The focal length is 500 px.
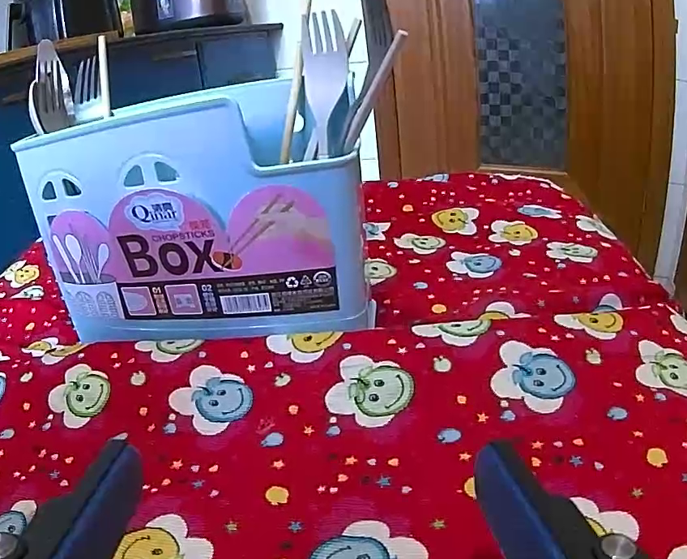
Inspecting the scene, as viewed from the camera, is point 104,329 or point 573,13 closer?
point 104,329

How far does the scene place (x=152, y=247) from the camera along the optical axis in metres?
0.239

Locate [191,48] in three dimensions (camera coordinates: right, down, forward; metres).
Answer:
(-0.339, -0.539, 1.022)

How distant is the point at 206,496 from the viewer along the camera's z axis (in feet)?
0.576

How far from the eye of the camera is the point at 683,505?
0.133m

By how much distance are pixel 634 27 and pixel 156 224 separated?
4.449ft

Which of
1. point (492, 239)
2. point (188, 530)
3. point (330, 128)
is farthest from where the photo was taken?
point (492, 239)

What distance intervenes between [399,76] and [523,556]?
140.6 centimetres

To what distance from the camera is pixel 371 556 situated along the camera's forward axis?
0.479ft

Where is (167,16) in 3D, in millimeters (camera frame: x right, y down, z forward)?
(-443, -694, 1110)

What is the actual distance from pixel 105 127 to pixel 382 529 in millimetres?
214

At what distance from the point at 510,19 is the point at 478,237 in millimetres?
1089

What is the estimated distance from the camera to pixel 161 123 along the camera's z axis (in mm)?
211

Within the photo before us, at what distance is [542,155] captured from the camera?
131.3 centimetres

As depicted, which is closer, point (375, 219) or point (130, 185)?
point (130, 185)

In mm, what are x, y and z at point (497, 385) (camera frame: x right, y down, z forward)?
(69, 46, 210)

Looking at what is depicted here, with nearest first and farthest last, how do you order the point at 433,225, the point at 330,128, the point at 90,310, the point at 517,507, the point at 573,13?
the point at 517,507 < the point at 330,128 < the point at 90,310 < the point at 433,225 < the point at 573,13

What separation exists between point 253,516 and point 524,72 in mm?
1353

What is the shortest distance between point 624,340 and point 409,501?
14.0 cm

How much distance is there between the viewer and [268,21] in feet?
4.477

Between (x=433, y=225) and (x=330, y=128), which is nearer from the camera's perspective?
(x=330, y=128)

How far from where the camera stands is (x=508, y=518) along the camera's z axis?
0.290 feet

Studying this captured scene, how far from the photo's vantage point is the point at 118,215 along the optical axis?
0.745 ft
